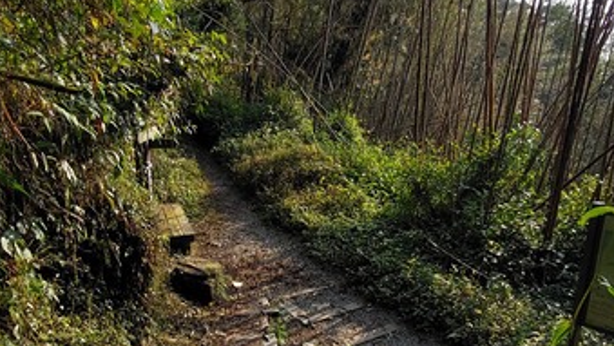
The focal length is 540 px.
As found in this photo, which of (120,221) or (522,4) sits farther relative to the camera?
(522,4)

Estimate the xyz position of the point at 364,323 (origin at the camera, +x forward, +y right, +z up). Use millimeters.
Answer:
(3993, 452, -1163)

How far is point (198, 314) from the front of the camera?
397 centimetres

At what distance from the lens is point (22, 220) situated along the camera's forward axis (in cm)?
297

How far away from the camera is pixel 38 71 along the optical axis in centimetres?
283

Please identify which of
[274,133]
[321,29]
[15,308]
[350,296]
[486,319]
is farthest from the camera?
[321,29]

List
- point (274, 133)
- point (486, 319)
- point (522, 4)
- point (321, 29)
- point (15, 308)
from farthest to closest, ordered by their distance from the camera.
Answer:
1. point (321, 29)
2. point (274, 133)
3. point (522, 4)
4. point (486, 319)
5. point (15, 308)

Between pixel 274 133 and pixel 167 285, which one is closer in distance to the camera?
pixel 167 285

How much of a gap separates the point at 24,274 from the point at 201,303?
5.14ft

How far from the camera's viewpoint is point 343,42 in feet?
41.9

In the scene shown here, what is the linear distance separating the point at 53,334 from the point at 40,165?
92cm

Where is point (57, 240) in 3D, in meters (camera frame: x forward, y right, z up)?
(3.18, -1.46, -0.41)

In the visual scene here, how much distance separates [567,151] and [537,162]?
1366 mm

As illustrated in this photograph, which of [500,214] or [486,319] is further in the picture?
[500,214]

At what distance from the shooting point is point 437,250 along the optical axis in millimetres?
4994

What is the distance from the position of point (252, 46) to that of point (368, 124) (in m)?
3.58

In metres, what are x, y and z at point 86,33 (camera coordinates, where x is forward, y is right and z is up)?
(2.96, -1.14, 0.70)

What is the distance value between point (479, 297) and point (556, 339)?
1220 mm

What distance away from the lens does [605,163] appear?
5.75 m

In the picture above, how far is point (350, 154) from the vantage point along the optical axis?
26.9ft

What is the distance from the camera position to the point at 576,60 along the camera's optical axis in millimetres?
5030

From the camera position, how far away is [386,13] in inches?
490

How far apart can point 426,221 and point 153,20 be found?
3409 millimetres
